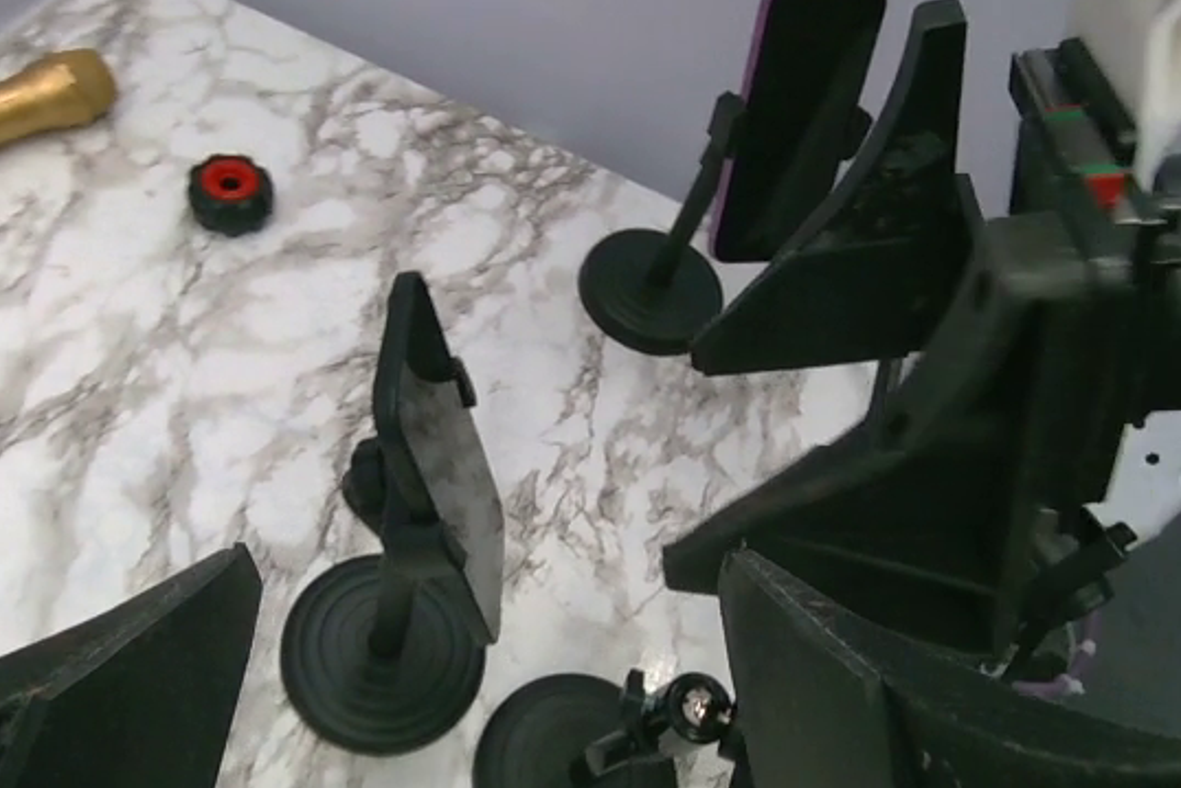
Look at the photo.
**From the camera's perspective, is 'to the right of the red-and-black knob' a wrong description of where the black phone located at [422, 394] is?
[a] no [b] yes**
[a]

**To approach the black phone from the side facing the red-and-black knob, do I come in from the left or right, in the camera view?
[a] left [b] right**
[a]

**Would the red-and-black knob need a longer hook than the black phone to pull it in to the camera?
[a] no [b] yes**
[b]

